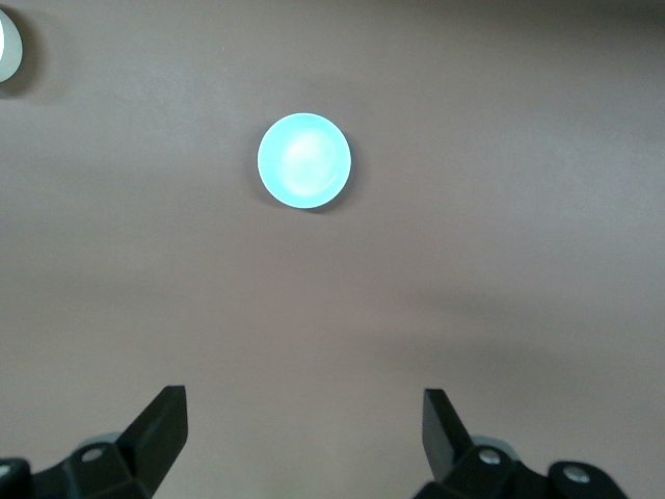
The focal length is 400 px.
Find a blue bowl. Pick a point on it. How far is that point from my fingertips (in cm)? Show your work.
Where the fingertips would meet: pixel (308, 397), depth ≈ 16.4 cm
Blue bowl: pixel (303, 160), depth ≈ 55.0 cm
Ahead = object depth - fingertip depth = 55.0 - 16.4 = 38.6 cm
Right of the fingertips ≈ -3.2 cm
Down from the fingertips ≈ -18.3 cm
Straight-line distance = sqrt(ahead^2 + right^2 + down^2) = sqrt(38.6^2 + (-3.2)^2 + (-18.3)^2) = 42.8 cm
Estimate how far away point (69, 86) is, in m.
0.546
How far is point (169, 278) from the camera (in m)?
0.580
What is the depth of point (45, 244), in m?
0.576
